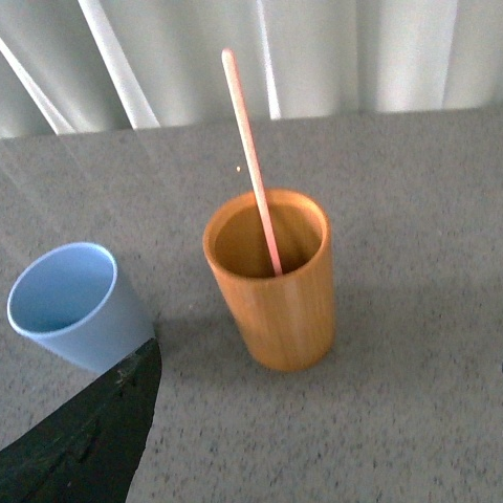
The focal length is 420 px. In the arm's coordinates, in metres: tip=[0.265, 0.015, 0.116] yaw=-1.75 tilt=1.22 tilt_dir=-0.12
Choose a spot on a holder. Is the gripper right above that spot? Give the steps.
Holder: pixel (274, 283)
Going straight down, the gripper lands: below the picture
Offset right in the picture ~ -0.032 m
Offset up in the picture ~ 0.093 m
Picture right, in the arm's axes = (cos(yaw), sin(yaw)) = (cos(-1.75), sin(-1.75)) = (-0.178, -0.984)
Picture up, in the arm's axes = (-sin(yaw), cos(yaw)) = (0.984, -0.178)
Move = offset right * picture right + offset up * picture up = -0.032 * (-0.178, -0.984) + 0.093 * (0.984, -0.178) = (0.097, 0.015) m
Goal = tip + move = (0.265, 0.015) + (0.097, 0.015) = (0.362, 0.030) m
Length of the move = sqrt(0.097**2 + 0.015**2) = 0.098 m
Lined up (within 0.02 m)? 0.098 >= 0.02, so no
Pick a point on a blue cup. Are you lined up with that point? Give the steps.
Blue cup: pixel (74, 305)
Going straight down, the gripper lands: below the picture
Offset right in the picture ~ -0.210 m
Offset up in the picture ~ 0.136 m
Picture right, in the arm's axes = (cos(yaw), sin(yaw)) = (cos(-1.75), sin(-1.75)) = (-0.178, -0.984)
Picture up, in the arm's axes = (-sin(yaw), cos(yaw)) = (0.984, -0.178)
Move = offset right * picture right + offset up * picture up = -0.210 * (-0.178, -0.984) + 0.136 * (0.984, -0.178) = (0.171, 0.182) m
Goal = tip + move = (0.265, 0.015) + (0.171, 0.182) = (0.436, 0.197) m
Length of the move = sqrt(0.171**2 + 0.182**2) = 0.250 m
Lined up (within 0.02 m)? 0.250 >= 0.02, so no
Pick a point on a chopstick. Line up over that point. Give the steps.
Chopstick: pixel (252, 161)
Going straight down, the gripper lands: below the picture
Offset right in the picture ~ -0.044 m
Offset up in the picture ~ 0.168 m
Picture right, in the arm's axes = (cos(yaw), sin(yaw)) = (cos(-1.75), sin(-1.75)) = (-0.178, -0.984)
Picture up, in the arm's axes = (-sin(yaw), cos(yaw)) = (0.984, -0.178)
Move = offset right * picture right + offset up * picture up = -0.044 * (-0.178, -0.984) + 0.168 * (0.984, -0.178) = (0.173, 0.013) m
Goal = tip + move = (0.265, 0.015) + (0.173, 0.013) = (0.438, 0.028) m
Length of the move = sqrt(0.173**2 + 0.013**2) = 0.173 m
Lined up before the move (within 0.02 m)? 0.173 >= 0.02, so no
